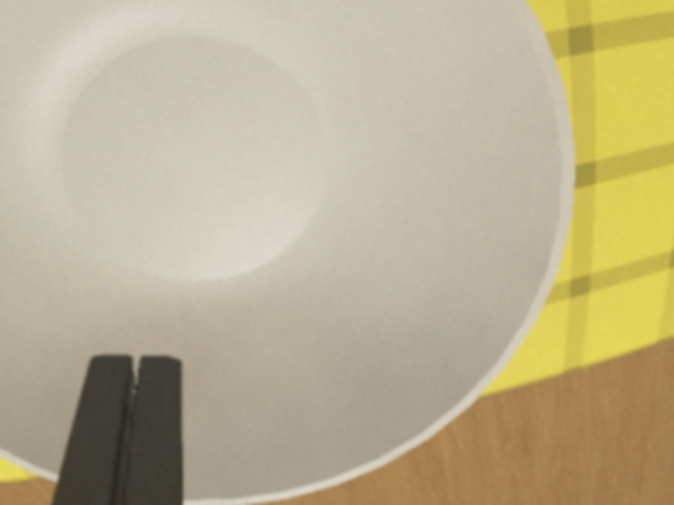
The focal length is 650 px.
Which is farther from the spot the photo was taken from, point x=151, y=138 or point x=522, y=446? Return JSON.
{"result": "point x=522, y=446"}
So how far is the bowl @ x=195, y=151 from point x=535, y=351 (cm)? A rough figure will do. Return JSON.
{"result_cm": 13}
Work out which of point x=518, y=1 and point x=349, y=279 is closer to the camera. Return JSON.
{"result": "point x=518, y=1"}
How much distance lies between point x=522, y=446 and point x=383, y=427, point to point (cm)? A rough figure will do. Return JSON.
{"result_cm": 136}
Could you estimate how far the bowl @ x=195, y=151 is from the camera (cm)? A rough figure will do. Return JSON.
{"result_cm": 15}
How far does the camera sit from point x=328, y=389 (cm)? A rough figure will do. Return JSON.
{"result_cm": 17}
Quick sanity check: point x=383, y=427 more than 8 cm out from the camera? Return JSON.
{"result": true}
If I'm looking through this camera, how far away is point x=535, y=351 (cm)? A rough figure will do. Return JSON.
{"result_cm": 22}
